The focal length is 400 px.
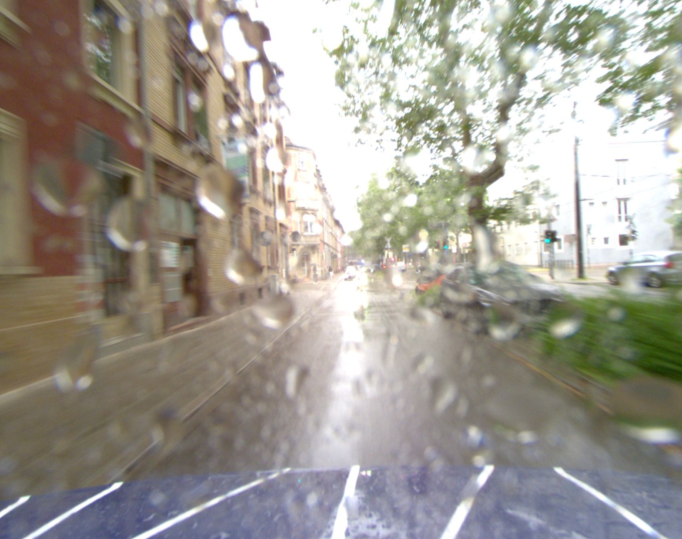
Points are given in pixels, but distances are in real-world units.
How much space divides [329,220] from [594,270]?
122ft

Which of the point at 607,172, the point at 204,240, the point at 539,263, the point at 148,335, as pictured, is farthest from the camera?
the point at 539,263

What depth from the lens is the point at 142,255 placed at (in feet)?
26.8

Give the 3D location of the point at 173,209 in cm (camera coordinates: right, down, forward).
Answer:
(-413, -149, 1001)

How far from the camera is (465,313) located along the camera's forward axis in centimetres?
814

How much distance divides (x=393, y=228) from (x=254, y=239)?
123 feet

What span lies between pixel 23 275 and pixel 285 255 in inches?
765

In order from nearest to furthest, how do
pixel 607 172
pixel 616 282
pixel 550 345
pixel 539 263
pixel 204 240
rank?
pixel 550 345, pixel 204 240, pixel 616 282, pixel 607 172, pixel 539 263

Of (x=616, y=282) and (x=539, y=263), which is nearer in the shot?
(x=616, y=282)

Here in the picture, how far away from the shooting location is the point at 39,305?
18.4ft

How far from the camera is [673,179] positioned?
40.7 meters

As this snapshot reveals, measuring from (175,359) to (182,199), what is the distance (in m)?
4.36

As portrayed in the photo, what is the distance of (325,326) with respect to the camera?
447 inches

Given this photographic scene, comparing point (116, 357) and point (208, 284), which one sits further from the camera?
point (208, 284)

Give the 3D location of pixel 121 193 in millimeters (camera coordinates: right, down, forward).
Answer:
(-4288, -1483, 7941)

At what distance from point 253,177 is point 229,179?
5119 mm

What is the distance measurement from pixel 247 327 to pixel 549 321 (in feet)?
25.5

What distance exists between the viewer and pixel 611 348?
15.1ft

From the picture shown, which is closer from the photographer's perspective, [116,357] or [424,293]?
[116,357]

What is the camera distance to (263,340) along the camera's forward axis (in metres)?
9.41

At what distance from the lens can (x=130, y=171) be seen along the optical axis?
312 inches

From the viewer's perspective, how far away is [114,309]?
7.61 m

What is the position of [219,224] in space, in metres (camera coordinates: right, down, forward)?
(-3.81, -1.43, 12.69)
